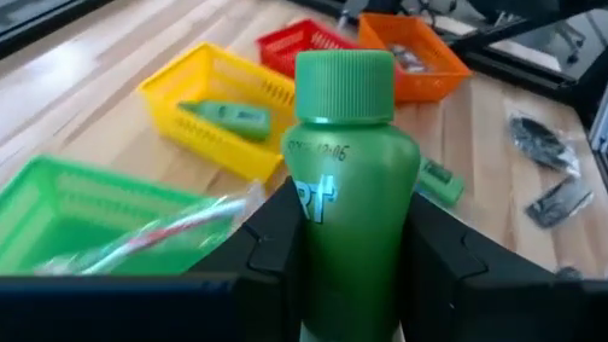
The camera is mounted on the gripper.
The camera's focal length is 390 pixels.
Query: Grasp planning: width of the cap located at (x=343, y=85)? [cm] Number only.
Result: 2.0
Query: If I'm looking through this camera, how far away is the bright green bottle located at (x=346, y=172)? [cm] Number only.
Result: 7.5
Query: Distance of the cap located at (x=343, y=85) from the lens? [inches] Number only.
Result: 3.0
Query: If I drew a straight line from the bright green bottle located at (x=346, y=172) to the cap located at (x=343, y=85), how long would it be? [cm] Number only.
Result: 1.7
